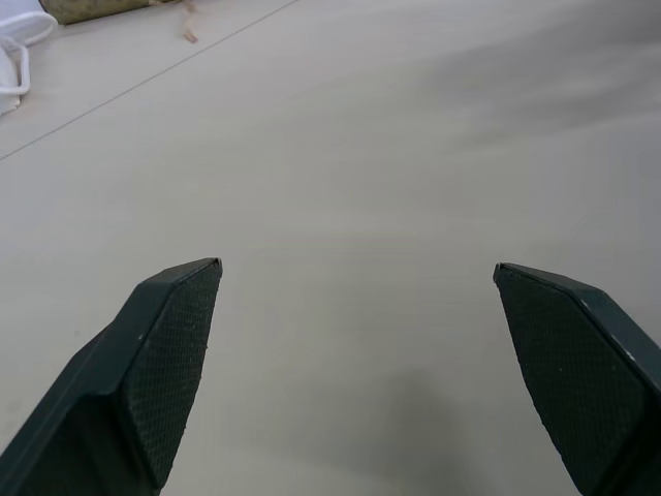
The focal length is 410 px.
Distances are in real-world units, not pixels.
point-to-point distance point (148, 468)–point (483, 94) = 243 millimeters.
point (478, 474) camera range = 87 millimeters.
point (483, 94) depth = 236 millimeters.
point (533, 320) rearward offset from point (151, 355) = 20 millimeters.
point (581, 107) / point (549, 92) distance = 23 millimeters.
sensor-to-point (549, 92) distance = 223 millimeters.
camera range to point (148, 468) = 63 millimeters.
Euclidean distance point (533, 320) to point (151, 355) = 73 millimeters.
